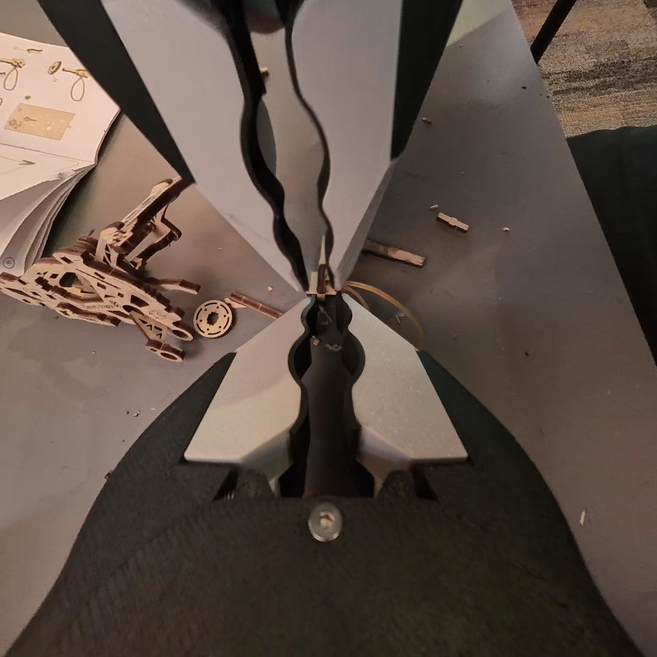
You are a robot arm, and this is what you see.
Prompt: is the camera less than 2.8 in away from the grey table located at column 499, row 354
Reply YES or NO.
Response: NO

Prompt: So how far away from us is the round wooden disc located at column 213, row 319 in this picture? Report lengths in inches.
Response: approximately 6.1 in

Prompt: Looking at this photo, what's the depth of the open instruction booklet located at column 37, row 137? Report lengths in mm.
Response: approximately 179 mm

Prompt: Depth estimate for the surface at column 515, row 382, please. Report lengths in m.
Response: approximately 0.144 m

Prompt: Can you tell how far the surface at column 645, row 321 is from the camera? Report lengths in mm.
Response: approximately 155 mm

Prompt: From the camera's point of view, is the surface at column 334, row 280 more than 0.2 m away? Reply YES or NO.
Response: NO

